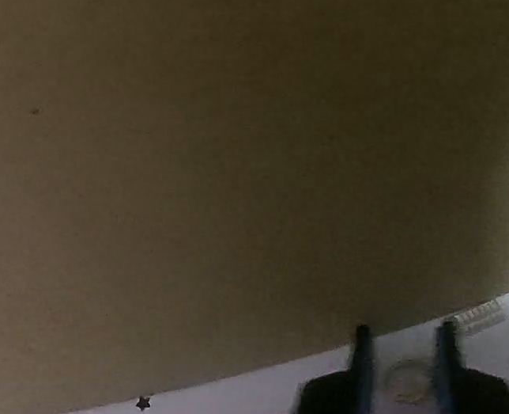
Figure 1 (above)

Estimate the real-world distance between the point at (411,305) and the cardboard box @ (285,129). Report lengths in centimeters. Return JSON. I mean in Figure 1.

{"answer_cm": 6.7}

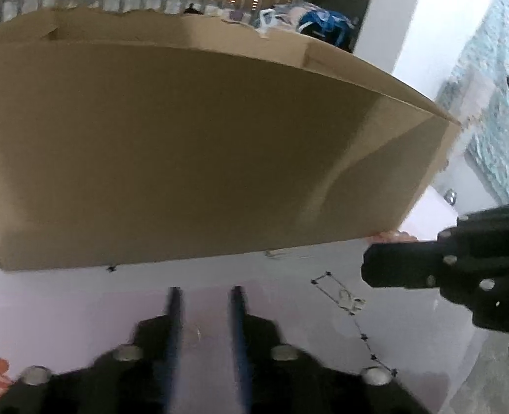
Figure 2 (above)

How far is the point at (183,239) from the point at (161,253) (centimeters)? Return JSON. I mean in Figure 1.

{"answer_cm": 0.6}

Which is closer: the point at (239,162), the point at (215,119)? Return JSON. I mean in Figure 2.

{"answer": "point at (215,119)"}

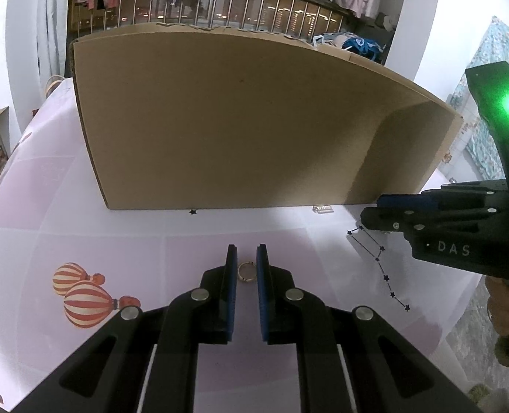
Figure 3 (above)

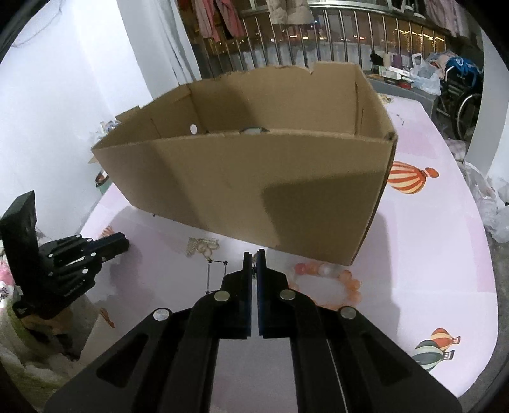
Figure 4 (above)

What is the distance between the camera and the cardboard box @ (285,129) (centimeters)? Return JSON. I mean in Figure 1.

{"answer_cm": 8.2}

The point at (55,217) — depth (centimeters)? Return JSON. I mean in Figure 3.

{"answer_cm": 11.9}

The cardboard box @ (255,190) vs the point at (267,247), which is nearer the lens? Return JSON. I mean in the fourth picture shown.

{"answer": "cardboard box @ (255,190)"}

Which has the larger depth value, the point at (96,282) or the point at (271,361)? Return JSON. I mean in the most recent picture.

{"answer": "point at (96,282)"}

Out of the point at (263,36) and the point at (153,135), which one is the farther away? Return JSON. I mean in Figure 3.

{"answer": "point at (263,36)"}

